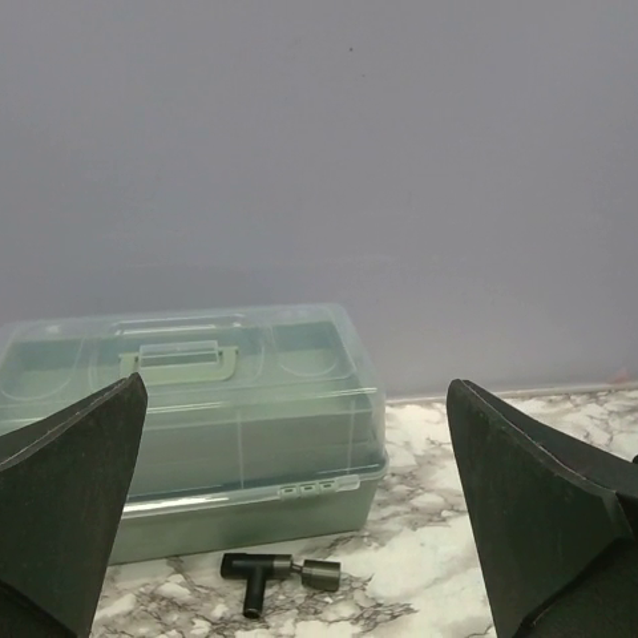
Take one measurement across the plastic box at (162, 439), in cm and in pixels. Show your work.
Real size ~ 26.4 cm
Opposite edges: (155, 314), (169, 554)
Apparent size = sqrt((169 - 155)**2 + (554 - 314)**2) = 240 px
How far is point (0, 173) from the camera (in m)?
0.577
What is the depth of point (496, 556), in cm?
11.1
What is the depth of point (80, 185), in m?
0.599
